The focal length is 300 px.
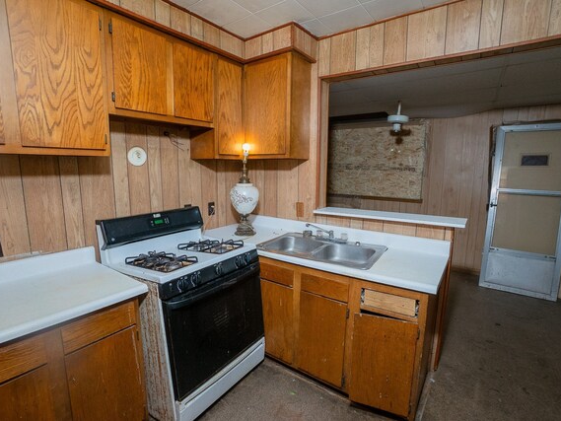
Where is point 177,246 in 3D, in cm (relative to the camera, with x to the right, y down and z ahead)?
(-71, 25, 208)

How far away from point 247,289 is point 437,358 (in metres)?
1.45

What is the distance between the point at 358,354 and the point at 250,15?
221 cm

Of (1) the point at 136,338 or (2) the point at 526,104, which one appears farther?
(2) the point at 526,104

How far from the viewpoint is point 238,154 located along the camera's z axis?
2417 mm

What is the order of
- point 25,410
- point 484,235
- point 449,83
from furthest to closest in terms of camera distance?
point 484,235
point 449,83
point 25,410

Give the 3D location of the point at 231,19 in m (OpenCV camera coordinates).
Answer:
(-0.34, -1.30, 2.05)

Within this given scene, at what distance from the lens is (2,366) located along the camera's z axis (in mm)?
1070

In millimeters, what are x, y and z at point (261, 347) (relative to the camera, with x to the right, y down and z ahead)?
(-133, 964, 2135)

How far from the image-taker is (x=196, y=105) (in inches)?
80.7

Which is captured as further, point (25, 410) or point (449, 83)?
point (449, 83)

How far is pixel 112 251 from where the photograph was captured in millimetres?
1775

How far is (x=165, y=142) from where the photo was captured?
7.16ft

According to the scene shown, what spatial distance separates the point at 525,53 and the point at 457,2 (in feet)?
2.30

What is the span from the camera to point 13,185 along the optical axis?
1.51 m

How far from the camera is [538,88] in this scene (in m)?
2.87

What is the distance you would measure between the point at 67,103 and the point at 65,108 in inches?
1.2

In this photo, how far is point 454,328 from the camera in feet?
8.98

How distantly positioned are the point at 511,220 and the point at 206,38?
12.4 ft

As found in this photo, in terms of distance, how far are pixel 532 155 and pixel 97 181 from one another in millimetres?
4260

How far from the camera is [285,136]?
2.22m

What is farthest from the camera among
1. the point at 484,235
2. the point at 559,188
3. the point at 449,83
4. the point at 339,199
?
the point at 339,199
